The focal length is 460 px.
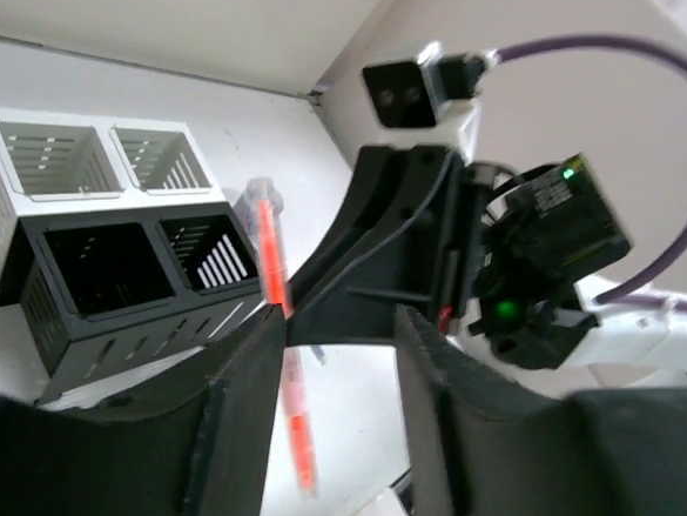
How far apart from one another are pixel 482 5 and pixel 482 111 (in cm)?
18.0

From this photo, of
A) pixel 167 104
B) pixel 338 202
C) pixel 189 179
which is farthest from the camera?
pixel 338 202

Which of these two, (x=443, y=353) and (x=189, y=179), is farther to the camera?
(x=189, y=179)

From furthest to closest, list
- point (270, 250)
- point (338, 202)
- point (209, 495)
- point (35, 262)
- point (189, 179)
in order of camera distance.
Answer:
point (338, 202)
point (189, 179)
point (35, 262)
point (270, 250)
point (209, 495)

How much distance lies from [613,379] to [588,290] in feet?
1.630

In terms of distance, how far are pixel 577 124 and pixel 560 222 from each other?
1.866 ft

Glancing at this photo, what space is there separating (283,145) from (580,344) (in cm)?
63.9

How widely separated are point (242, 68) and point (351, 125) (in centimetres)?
27.3

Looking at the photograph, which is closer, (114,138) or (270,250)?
(270,250)

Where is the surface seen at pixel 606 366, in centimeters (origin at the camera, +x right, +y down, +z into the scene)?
(43.7, 18.0, 74.4)

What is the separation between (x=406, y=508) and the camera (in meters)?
0.555

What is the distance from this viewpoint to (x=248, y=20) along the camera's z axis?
0.758 meters

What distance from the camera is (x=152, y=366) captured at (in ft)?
1.533

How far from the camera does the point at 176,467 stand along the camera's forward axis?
66 millimetres

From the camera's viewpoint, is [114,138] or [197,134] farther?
[197,134]

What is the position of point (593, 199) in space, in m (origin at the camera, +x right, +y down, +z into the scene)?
(0.139, -0.033, 0.250)

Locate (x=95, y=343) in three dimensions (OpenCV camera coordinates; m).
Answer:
(-0.180, 0.062, 0.336)

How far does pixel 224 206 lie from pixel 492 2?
0.629m

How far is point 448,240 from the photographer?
230 millimetres

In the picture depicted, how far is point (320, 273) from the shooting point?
20.3 cm

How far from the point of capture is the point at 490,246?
278mm

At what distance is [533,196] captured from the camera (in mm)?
271

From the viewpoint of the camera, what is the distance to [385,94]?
0.256 meters
